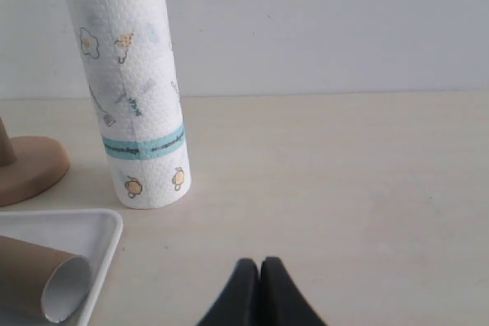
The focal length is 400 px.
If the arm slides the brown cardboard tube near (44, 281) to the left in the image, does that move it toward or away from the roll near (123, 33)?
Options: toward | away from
away from
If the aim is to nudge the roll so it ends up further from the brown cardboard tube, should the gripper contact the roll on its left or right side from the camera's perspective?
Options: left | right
left
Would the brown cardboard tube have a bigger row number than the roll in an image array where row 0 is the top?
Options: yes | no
yes
